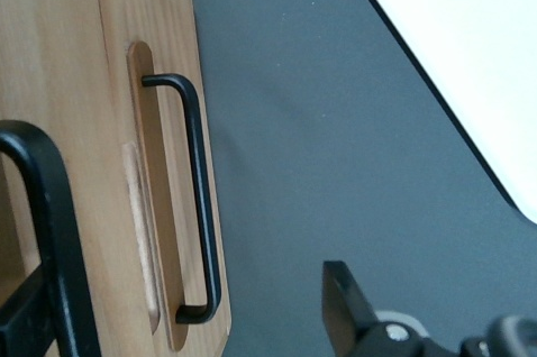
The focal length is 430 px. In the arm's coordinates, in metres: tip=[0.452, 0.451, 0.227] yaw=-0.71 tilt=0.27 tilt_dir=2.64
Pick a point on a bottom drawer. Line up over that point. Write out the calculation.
Bottom drawer: at (173, 52)
Where the gripper would land: (278, 129)
Offset right in the picture ≈ -0.071 m
Offset up in the picture ≈ 0.072 m
Picture right, in the arm's axes = (cos(yaw), sin(yaw)) = (cos(-0.71), sin(-0.71)) = (0.758, -0.652)
Picture up, in the arm's axes = (-sin(yaw), cos(yaw)) = (0.652, 0.758)
Move = offset right × picture right + offset up × picture up = -0.071 × (0.758, -0.652) + 0.072 × (0.652, 0.758) = (-0.007, 0.101) m
Target = tip + move = (0.452, 0.451) + (-0.007, 0.101) = (0.445, 0.552) m
Length of the move = √((-0.007)² + 0.101²) = 0.101 m
Lined up before moving (within 0.02 m)? 0.101 ≥ 0.02, so no
